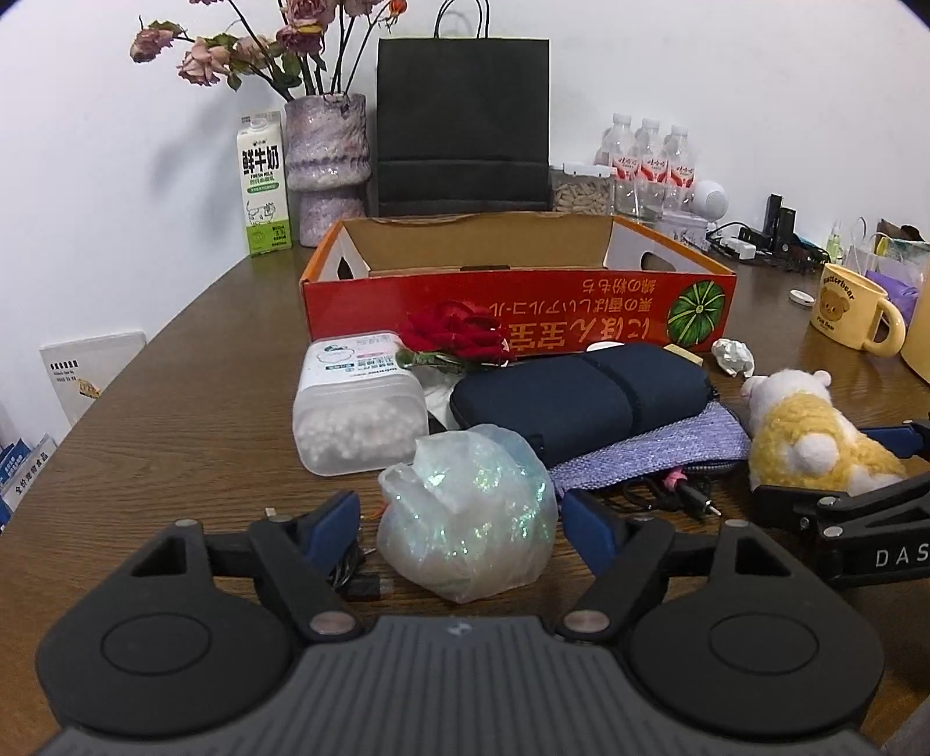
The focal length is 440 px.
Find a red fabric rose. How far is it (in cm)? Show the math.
Position in the image: (466, 332)
Opposite edges: (409, 321), (504, 337)
Size in pixels = sqrt((504 - 409)^2 + (337 - 321)^2) = 96 px
Actual size ≈ 4.8 cm
Distance = focal length * actual size / size in pixels = 440 * 4.8 / 96 = 22.0 cm
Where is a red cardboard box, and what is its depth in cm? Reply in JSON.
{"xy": [567, 282], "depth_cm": 27.1}
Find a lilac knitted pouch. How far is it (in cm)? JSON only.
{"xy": [715, 434], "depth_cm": 19.5}
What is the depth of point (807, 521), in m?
0.133
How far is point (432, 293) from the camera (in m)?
0.261
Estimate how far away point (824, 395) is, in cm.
18.6
